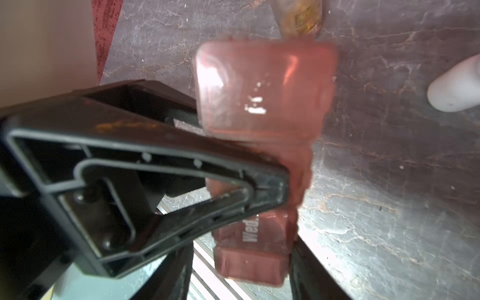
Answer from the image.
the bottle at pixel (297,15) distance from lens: 17.5 cm
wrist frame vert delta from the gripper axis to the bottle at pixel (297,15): 12.2 cm up
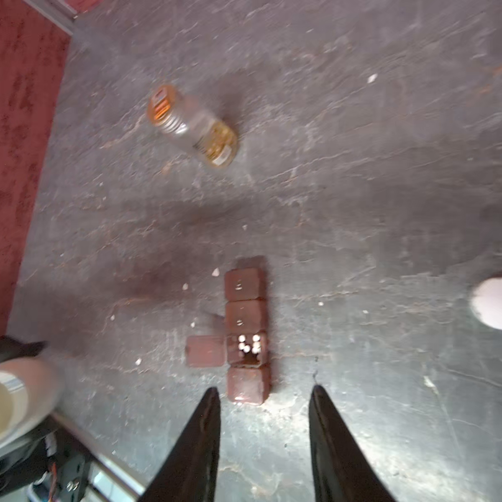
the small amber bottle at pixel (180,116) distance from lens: 26.4 cm
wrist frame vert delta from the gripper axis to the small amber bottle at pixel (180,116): 6.9 cm up
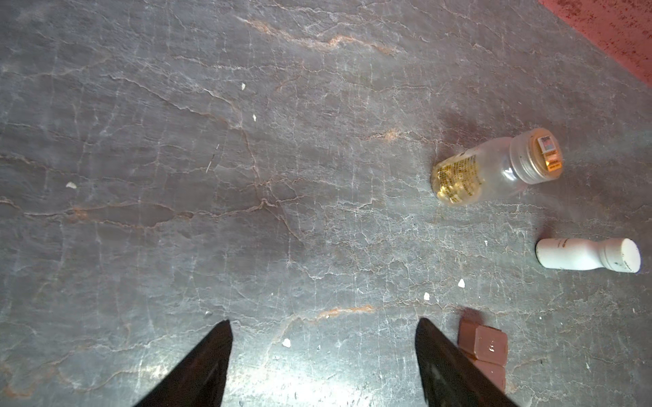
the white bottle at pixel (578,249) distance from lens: 25.6 cm
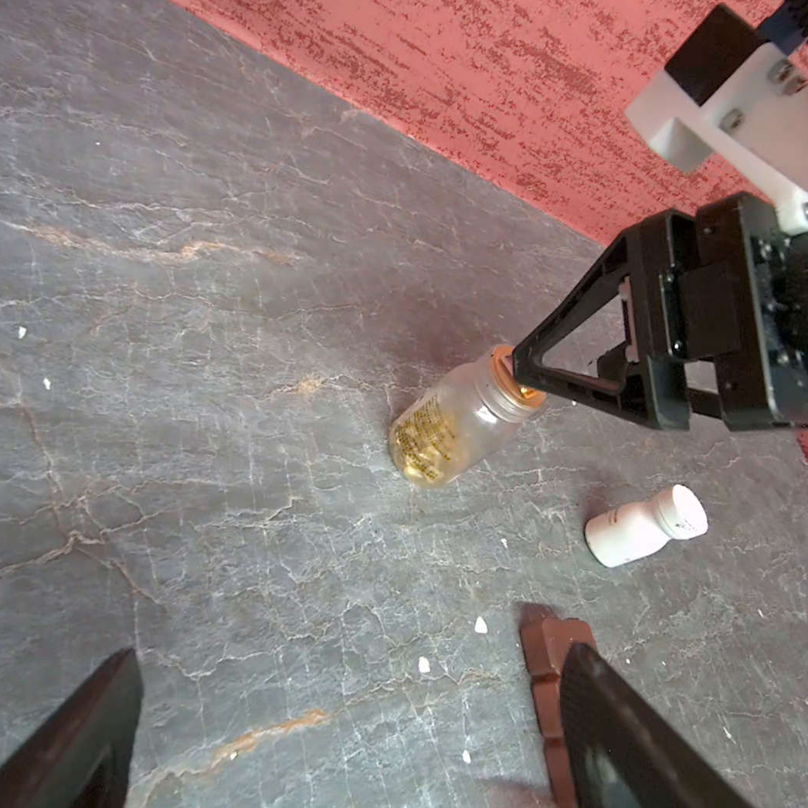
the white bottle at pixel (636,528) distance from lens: 35.8 cm
